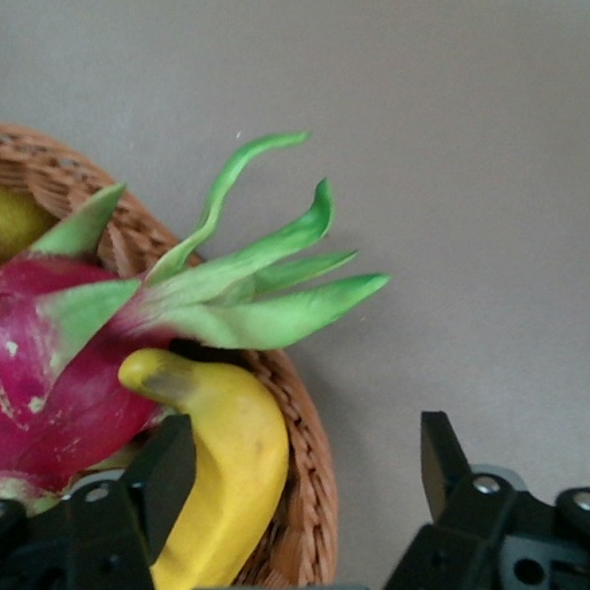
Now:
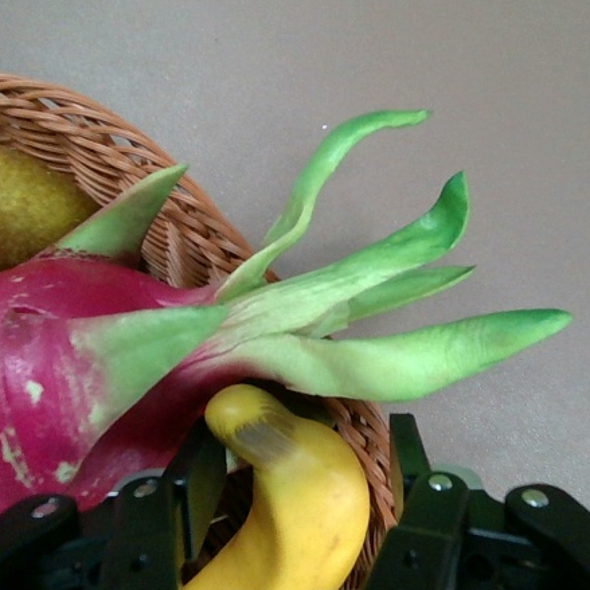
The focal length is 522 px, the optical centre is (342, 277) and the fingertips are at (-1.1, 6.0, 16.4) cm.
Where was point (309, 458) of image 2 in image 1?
[213, 389]
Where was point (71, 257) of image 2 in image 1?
[41, 257]
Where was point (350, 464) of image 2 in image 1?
[253, 389]
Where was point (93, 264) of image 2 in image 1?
[58, 261]
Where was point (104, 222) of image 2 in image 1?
[64, 230]
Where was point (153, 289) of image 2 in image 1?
[102, 276]
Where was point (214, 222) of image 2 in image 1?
[145, 221]
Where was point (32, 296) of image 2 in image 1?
[10, 284]
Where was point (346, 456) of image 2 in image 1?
[245, 380]
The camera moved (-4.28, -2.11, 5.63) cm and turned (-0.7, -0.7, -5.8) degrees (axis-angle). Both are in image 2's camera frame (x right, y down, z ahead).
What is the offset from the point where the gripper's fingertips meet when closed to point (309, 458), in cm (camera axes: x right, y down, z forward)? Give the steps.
In image 1: (213, 389)
Lens distortion: small
Without the rotation = (213, 389) rotated by (0.7, 0.7, 5.8) degrees = (210, 369)
Parallax in x = 210 - 309 = -99 px
Pixels from centre = 210 - 342 = -132 px
Depth = (focal length * move right - pixels from centre * move ahead) / parallax = (522 * (-4.28) - (-132) * 5.63) / (-99) = (-2234.16 - (-743.16)) / (-99) = -1491 / (-99) = 15.1 cm
Right of the camera = (x - centre x) * depth / focal length = (309 - 342) * 15.1 / 522 = -1.0 cm
Down from the camera = (y - centre y) * depth / focal length = (458 - 277) * 15.1 / 522 = 5.2 cm
From the fingertips = (right, down, depth) - fingertips = (-1.0, 5.2, 15.1) - (-1.1, 6.0, 16.4) = (0.1, -0.8, -1.3) cm
Between the fingers? yes
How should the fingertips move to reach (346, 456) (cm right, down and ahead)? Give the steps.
In image 1: (245, 380)
Lens distortion: small
Without the rotation = (245, 380) rotated by (0.7, 0.7, 5.8) degrees = (242, 363)
Parallax in x = 242 - 346 = -104 px
Pixels from centre = 242 - 342 = -100 px
Depth = (focal length * move right - pixels from centre * move ahead) / parallax = (522 * (-4.28) - (-100) * 5.63) / (-104) = (-2234.16 - (-563)) / (-104) = -1671.16 / (-104) = 16.1 cm
Right of the camera = (x - centre x) * depth / focal length = (346 - 342) * 16.1 / 522 = 0.1 cm
Down from the camera = (y - centre y) * depth / focal length = (456 - 277) * 16.1 / 522 = 5.5 cm
From the fingertips = (right, down, depth) - fingertips = (0.1, 5.5, 16.1) - (-1.1, 6.0, 16.4) = (1.2, -0.5, -0.3) cm
Between the fingers? yes
